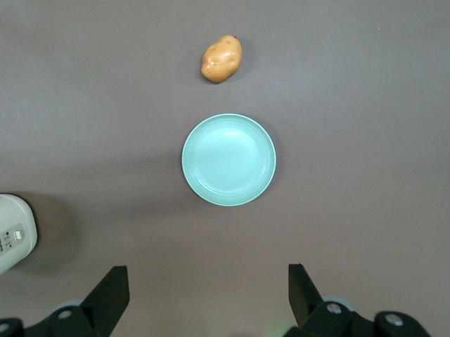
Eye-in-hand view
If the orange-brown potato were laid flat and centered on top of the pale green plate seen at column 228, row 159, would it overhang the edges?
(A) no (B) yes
A
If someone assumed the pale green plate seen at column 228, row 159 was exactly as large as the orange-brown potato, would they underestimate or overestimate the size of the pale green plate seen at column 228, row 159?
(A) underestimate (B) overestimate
A
